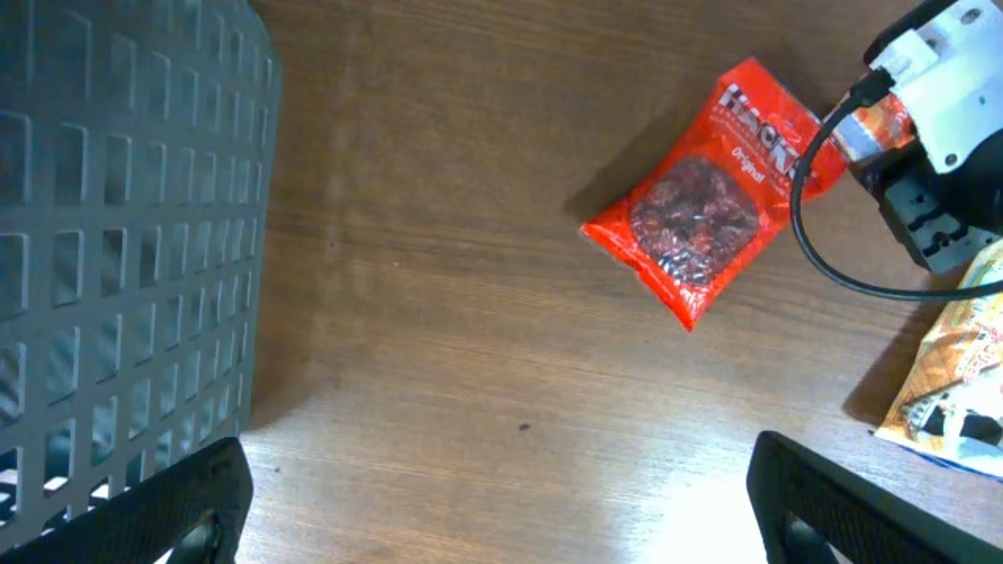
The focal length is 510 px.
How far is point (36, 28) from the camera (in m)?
0.155
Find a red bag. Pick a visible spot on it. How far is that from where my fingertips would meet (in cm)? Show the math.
Where the fingertips would meet: at (497, 463), depth ≈ 9.5 cm
Red bag: at (687, 229), depth ≈ 35.2 cm
Forward = object depth − fingertip depth = 35.2 − 9.5 = 25.7 cm
Right of the fingertips ≈ 12.8 cm
Down from the fingertips ≈ -7.1 cm
Total distance = √(forward² + right² + down²) = √(25.7² + 12.8² + (-7.1)²) = 29.6 cm
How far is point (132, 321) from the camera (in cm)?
22.8
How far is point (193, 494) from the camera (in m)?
0.078
